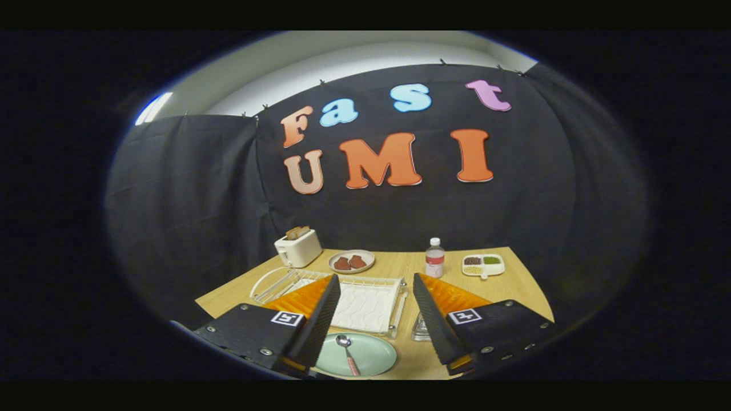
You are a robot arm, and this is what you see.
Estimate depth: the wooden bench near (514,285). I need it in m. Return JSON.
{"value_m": 0.425}
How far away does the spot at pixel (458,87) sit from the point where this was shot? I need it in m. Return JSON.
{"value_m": 0.541}
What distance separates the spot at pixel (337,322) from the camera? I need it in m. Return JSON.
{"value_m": 0.427}
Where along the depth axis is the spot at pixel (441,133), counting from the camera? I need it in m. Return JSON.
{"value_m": 0.647}
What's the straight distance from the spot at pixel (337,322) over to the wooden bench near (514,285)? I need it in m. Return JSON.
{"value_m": 0.562}
